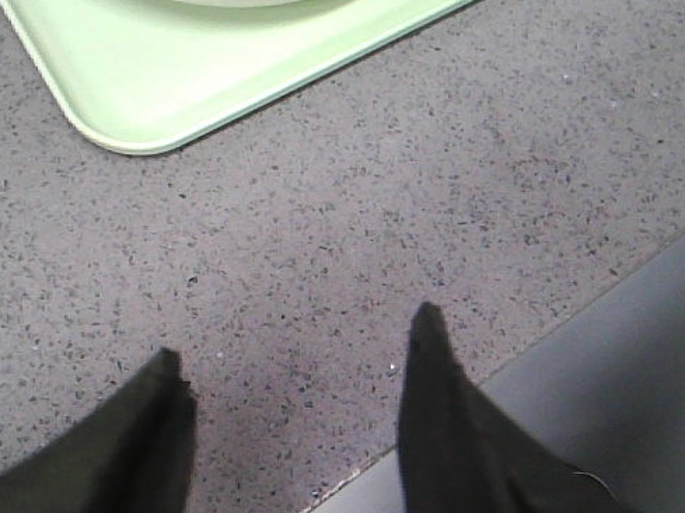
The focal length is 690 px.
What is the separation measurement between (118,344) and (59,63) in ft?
0.428

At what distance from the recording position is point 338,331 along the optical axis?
27.7 centimetres

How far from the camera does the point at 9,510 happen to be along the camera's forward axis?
7.1 centimetres

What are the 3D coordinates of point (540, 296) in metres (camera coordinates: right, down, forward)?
(0.082, 0.017, 0.293)

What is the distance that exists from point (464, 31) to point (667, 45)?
102 millimetres

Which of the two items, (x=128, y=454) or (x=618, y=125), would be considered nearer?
(x=128, y=454)

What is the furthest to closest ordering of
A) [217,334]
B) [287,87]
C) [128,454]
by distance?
[287,87]
[217,334]
[128,454]

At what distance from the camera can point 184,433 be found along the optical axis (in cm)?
11.4

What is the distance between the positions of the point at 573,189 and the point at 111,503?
273 mm

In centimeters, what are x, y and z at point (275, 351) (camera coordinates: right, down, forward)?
(-2.7, 3.7, 27.1)

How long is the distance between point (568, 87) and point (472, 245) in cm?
9.9

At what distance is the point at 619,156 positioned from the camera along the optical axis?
32.3 centimetres

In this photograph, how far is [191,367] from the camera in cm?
26.4

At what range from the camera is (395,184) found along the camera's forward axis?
30.4cm

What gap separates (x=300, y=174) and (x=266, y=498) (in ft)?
0.438

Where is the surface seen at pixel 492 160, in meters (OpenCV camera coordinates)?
(0.068, -0.043, 0.314)

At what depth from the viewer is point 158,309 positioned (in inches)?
10.66

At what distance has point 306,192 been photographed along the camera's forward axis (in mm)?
297

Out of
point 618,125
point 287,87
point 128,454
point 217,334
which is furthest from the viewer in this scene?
point 618,125

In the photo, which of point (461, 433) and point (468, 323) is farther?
point (468, 323)

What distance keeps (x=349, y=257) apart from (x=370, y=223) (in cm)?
1.8

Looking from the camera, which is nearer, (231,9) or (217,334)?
(217,334)

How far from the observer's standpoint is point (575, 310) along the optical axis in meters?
0.293
